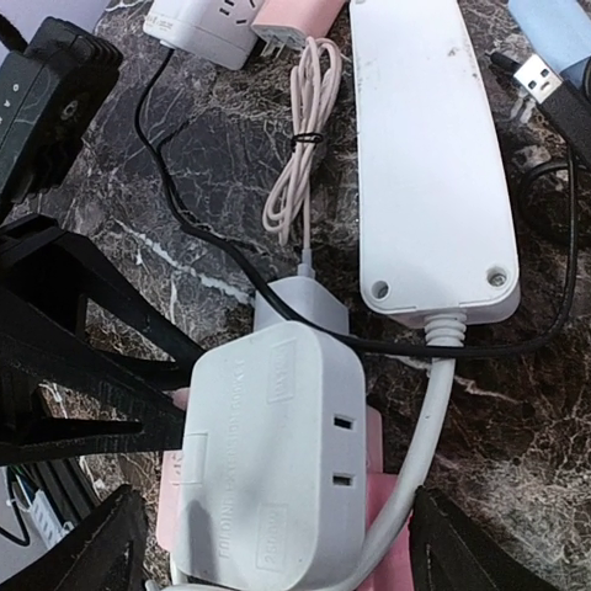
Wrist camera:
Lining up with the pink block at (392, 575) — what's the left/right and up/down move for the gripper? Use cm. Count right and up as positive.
(3.3, -3.0)
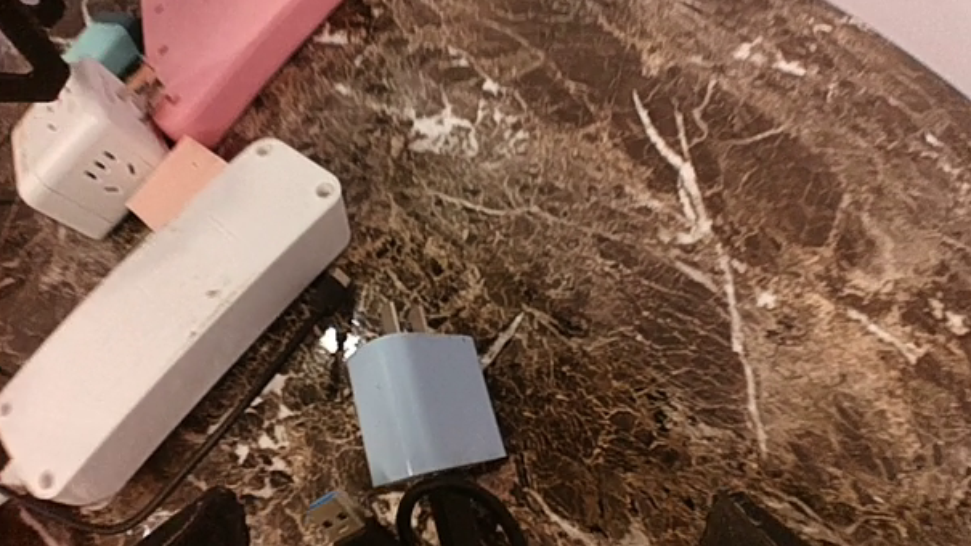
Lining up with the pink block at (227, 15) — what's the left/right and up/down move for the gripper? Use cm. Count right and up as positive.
(-13.0, 8.9)
